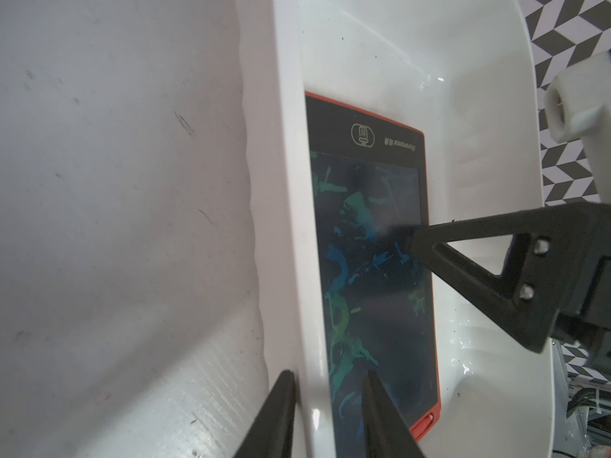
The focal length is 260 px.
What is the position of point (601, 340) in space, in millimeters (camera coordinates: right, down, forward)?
(125, 44, 101)

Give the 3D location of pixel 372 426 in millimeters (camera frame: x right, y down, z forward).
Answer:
(20, 55, 73)

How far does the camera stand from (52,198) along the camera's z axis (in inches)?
3.55

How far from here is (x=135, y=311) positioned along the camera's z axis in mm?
99

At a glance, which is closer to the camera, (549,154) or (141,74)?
(141,74)

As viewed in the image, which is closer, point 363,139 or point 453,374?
point 363,139

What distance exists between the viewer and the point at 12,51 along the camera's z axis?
3.47 inches

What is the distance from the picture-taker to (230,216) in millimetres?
124

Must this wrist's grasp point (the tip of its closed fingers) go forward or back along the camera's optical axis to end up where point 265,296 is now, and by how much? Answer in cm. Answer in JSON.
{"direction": "forward", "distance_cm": 2.7}

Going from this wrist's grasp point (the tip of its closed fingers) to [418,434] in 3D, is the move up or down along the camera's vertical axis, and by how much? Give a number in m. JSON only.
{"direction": "down", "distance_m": 0.077}

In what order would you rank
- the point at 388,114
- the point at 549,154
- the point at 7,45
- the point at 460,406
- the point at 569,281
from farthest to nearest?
1. the point at 549,154
2. the point at 460,406
3. the point at 388,114
4. the point at 569,281
5. the point at 7,45

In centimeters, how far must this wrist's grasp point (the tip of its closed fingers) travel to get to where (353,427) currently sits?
6.6

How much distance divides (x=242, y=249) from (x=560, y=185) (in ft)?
1.606

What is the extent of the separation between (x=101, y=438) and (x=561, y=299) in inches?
7.61

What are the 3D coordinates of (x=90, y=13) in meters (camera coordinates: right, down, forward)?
(-0.079, -0.074, 0.101)

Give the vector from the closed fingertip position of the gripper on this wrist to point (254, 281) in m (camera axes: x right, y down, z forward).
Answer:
(-0.028, -0.030, 0.035)

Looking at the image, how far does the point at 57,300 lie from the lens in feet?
0.288

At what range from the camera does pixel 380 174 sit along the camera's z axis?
15.9cm

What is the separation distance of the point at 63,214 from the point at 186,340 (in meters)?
0.061

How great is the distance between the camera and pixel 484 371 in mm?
227

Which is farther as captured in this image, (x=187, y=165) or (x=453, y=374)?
(x=453, y=374)

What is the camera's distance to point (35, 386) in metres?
0.082

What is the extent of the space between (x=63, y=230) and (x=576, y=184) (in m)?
0.553

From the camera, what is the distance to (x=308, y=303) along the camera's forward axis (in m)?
0.076

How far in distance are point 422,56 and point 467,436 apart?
28.5cm

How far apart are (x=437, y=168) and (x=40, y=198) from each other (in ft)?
0.780

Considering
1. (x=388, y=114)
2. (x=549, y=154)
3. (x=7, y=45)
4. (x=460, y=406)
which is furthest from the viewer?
(x=549, y=154)
